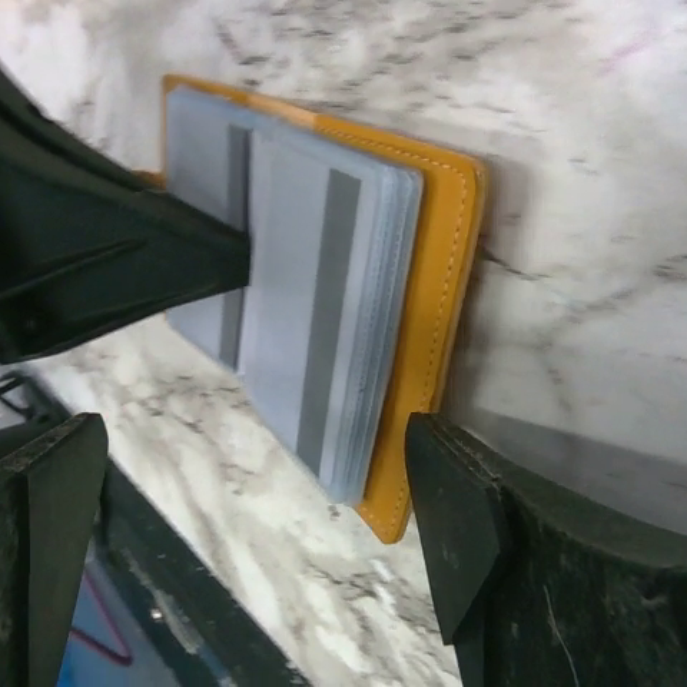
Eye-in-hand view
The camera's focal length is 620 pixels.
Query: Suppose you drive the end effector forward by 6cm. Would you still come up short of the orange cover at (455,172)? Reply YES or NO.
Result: NO
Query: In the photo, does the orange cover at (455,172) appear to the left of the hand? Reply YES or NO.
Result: NO
